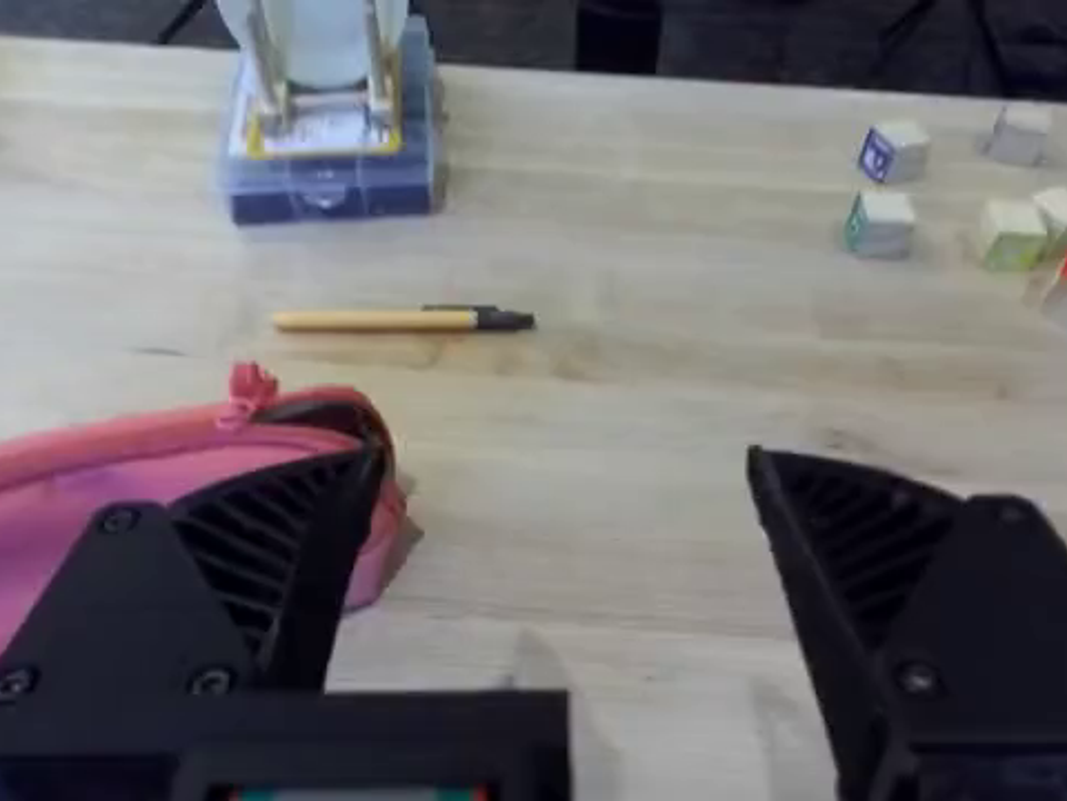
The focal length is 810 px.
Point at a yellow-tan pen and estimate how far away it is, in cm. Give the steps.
Location: (401, 319)
Opposite edges: (274, 319), (534, 319)
Apparent size = 534 − 274 = 260 px
Physical size ≈ 14.5 cm
Depth = focal length × physical size ÷ apparent size = 810 × 14.5 ÷ 260 = 45.2 cm
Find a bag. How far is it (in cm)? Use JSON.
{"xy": [18, 535], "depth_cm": 28.8}
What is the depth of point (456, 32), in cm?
237.9
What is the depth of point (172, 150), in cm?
55.9
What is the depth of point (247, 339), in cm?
45.2
